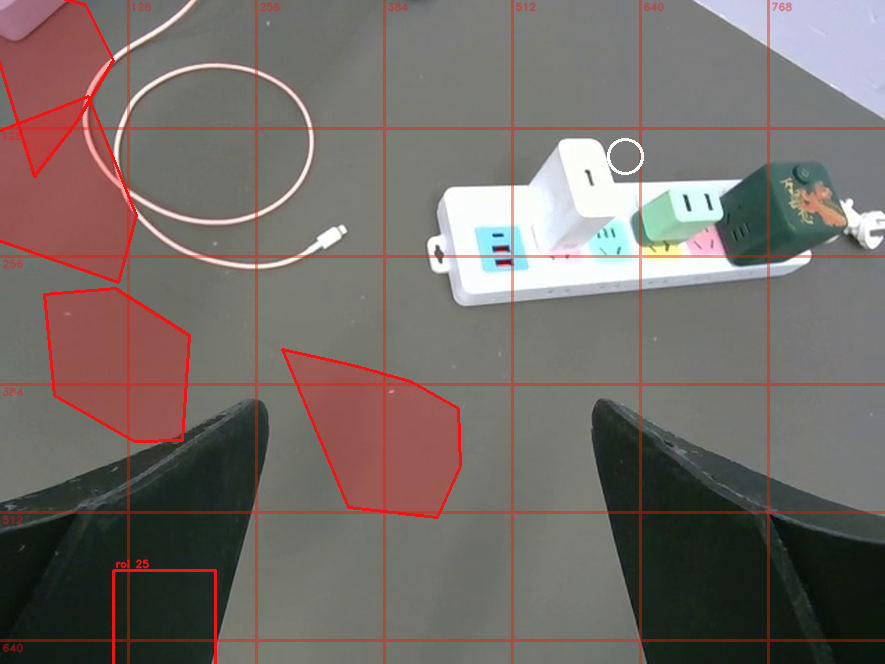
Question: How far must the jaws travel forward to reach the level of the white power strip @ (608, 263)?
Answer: That'd be 0.206 m.

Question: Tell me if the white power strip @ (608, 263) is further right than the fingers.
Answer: Yes.

